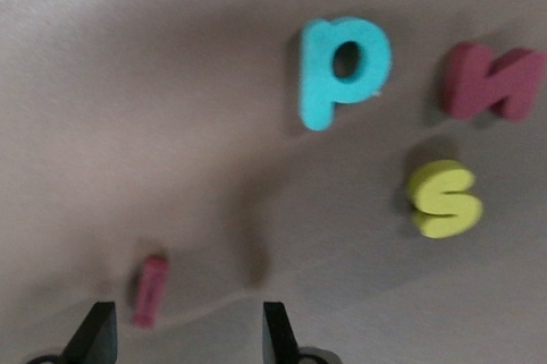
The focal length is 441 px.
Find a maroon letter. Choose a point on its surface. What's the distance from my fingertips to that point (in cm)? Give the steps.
Where the fingertips would meet: at (188, 324), depth ≈ 16.4 cm
Maroon letter: at (491, 82), depth ≈ 12.8 cm
Forward = object depth − fingertip depth = 12.8 − 16.4 = -3.6 cm
Right of the fingertips ≈ 9.1 cm
Down from the fingertips ≈ -8.5 cm
Distance = √(forward² + right² + down²) = √((-3.6)² + 9.1² + (-8.5)²) = 13.0 cm
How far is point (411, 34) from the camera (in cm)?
13.0
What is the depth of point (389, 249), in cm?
15.6
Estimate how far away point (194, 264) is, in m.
0.156
